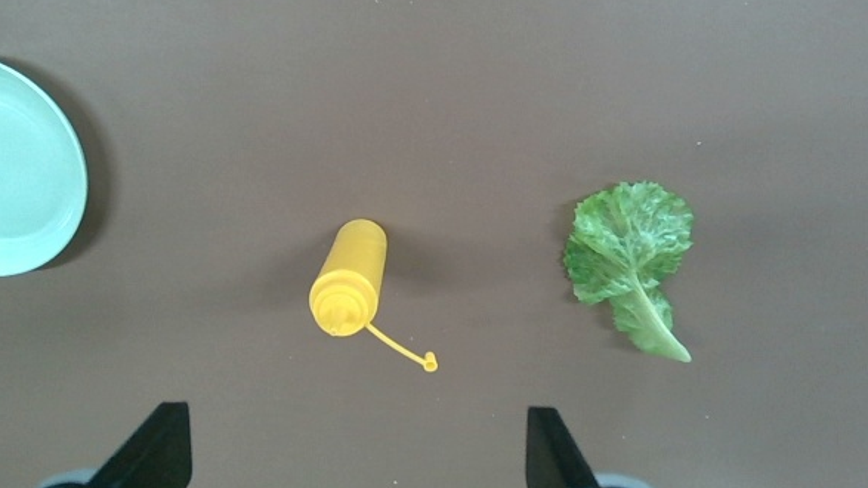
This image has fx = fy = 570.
Question: left or right to line up w/ the lettuce leaf?
Answer: right

Question: left or right to line up w/ the yellow squeeze bottle?
Answer: left

Question: tcp to the lettuce leaf along the approach axis, how far
Give it in cm. Just the number.
Answer: 34.1

Question: What is the forward (approach-axis) distance from the jaw tips to the yellow squeeze bottle in cm? Just the number.
Answer: 21.9

